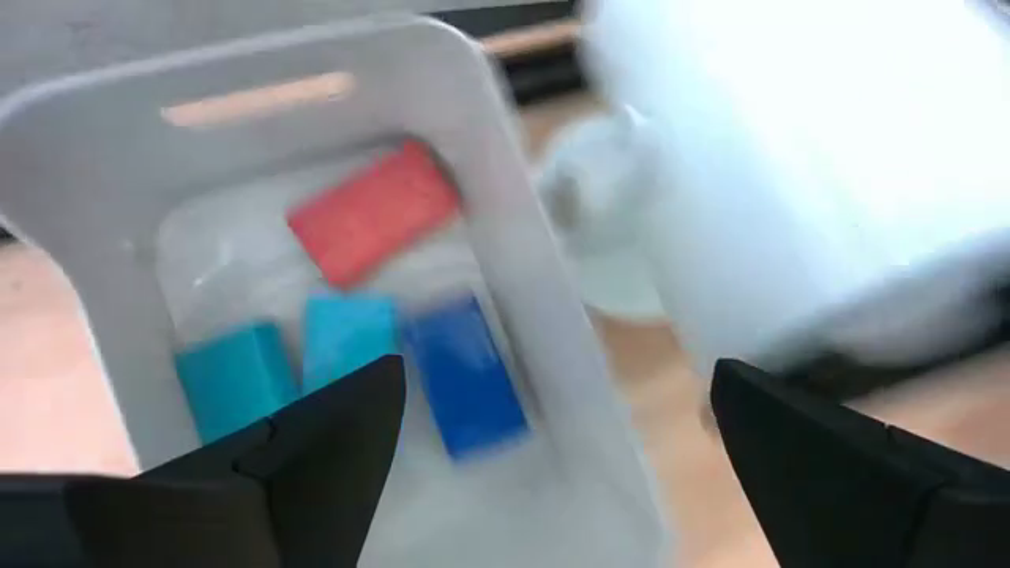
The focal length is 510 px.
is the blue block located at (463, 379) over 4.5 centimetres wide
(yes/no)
No.
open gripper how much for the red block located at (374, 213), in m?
0.036 metres or so.
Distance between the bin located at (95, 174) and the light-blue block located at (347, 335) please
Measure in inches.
Somewhere around 3.7 inches.
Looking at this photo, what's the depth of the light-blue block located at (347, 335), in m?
0.197 metres, roughly.
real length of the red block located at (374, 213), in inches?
around 2.5 inches
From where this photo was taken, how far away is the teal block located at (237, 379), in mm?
Close to 181 millimetres.
